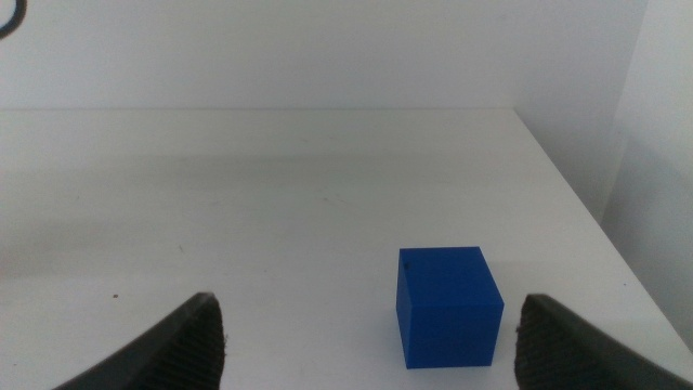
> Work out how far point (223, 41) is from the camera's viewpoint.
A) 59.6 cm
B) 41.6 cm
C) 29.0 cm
A
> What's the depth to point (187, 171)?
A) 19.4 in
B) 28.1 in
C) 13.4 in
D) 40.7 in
A
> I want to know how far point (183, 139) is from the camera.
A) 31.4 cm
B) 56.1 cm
B
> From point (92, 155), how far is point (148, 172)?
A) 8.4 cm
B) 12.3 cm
A
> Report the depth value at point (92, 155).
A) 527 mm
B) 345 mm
A
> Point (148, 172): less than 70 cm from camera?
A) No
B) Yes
B
